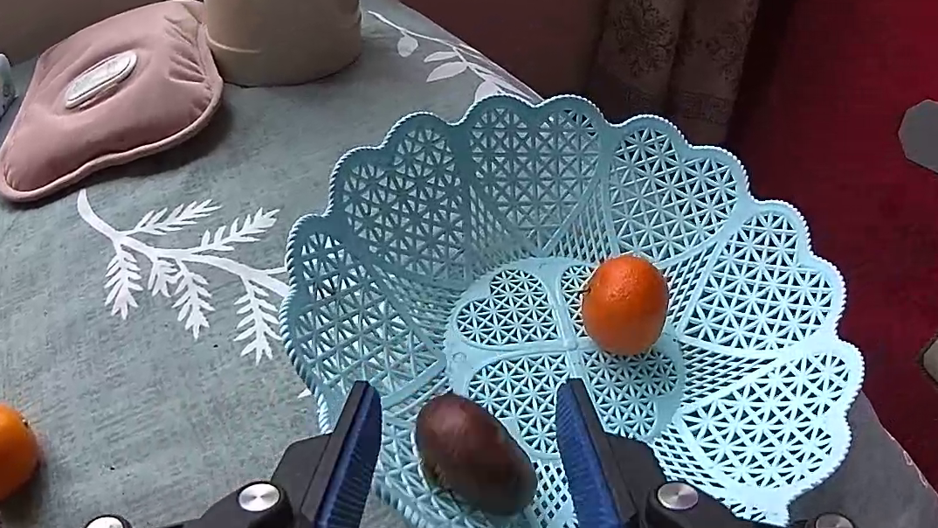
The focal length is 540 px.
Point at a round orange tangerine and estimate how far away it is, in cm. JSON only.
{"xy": [624, 304], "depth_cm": 19.5}
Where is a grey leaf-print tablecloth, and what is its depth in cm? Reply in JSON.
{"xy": [168, 345], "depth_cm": 20.3}
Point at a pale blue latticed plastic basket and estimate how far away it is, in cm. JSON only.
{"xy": [736, 223], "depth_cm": 23.5}
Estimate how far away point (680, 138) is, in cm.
24.8
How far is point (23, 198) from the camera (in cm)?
24.0
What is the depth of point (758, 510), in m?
0.133
